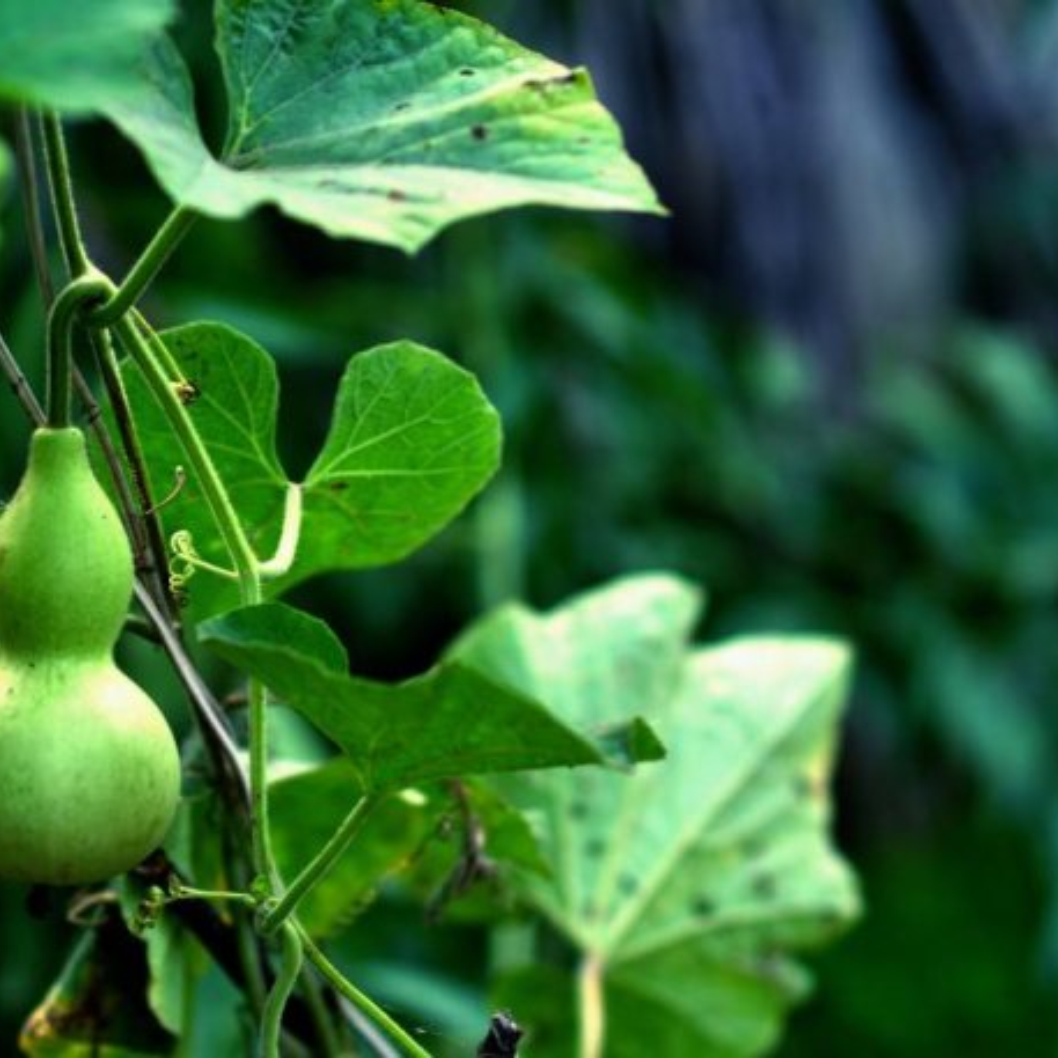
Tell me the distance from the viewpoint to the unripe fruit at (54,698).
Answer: 77 cm
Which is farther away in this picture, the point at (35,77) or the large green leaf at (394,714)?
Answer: the large green leaf at (394,714)
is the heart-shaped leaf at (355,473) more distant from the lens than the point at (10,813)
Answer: yep
